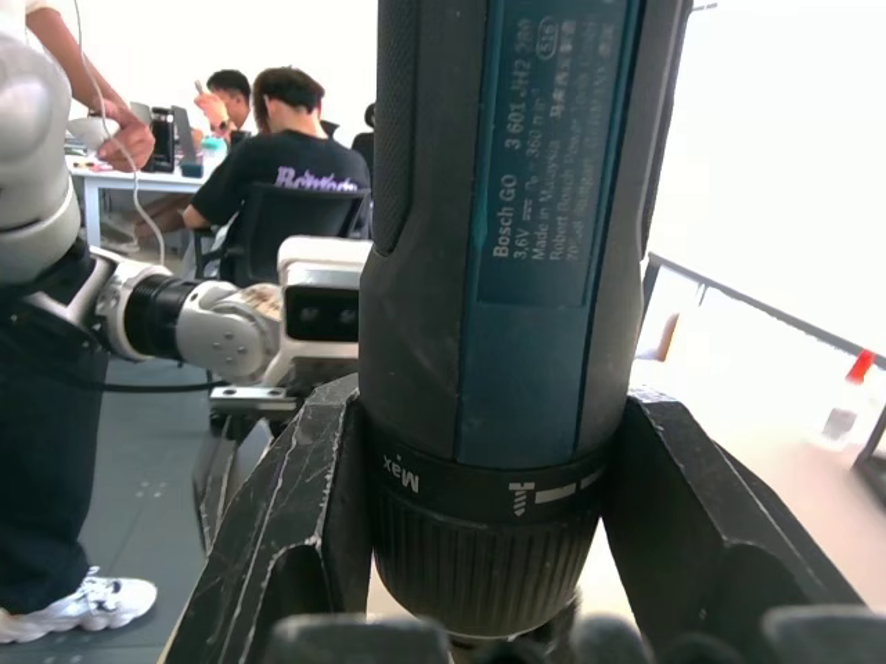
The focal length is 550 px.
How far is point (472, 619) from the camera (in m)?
0.082
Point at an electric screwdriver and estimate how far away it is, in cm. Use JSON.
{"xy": [523, 109], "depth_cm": 5.7}
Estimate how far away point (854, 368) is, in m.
0.604
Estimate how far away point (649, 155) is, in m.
0.062
